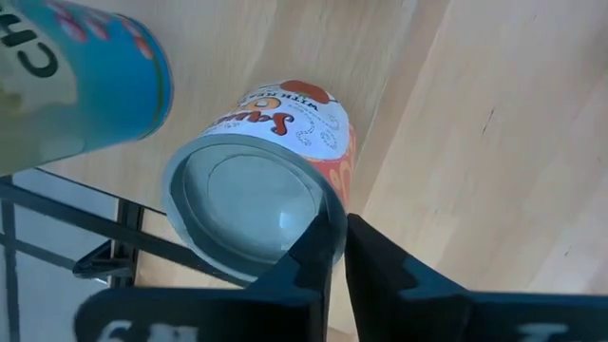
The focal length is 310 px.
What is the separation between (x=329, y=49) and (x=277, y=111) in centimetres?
6.2

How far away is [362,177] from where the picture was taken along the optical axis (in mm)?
316

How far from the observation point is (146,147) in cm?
18.0

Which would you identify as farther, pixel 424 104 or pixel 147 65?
pixel 424 104

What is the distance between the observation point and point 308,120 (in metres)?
0.107

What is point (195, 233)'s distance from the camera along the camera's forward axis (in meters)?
0.121

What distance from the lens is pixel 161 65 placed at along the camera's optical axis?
0.158 meters

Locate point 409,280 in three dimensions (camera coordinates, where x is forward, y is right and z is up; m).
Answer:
(0.062, 0.021, -0.022)

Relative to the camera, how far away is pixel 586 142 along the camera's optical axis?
0.890 ft

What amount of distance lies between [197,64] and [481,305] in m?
0.165

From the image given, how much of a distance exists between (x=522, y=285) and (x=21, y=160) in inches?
16.10

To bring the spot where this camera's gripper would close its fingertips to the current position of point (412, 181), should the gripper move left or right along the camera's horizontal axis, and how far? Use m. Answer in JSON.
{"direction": "right", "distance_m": 0.096}

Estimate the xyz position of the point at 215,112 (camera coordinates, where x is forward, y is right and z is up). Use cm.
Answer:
(16.7, -5.0, 3.4)

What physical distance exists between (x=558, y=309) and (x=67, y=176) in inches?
9.54

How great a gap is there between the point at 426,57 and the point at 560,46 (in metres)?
0.107

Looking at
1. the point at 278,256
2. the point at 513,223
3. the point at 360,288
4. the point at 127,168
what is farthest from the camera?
the point at 513,223

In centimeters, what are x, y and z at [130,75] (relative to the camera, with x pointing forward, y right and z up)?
(13.8, -8.0, 4.5)

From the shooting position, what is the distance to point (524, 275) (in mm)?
317

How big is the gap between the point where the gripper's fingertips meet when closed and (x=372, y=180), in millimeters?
214

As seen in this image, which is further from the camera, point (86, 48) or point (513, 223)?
point (513, 223)

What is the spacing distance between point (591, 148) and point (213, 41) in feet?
1.072

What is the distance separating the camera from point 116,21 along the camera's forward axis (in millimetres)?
143

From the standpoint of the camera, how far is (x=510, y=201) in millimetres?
298

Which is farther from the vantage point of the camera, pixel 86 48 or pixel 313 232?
pixel 86 48

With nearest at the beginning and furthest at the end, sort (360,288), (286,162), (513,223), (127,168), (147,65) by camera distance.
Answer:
(360,288), (286,162), (147,65), (127,168), (513,223)

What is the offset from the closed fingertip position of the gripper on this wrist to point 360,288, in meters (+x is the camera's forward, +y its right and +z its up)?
(-0.028, 0.004, -0.011)

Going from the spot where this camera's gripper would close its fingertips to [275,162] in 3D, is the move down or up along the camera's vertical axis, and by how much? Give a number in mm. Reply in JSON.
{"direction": "up", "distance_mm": 23}
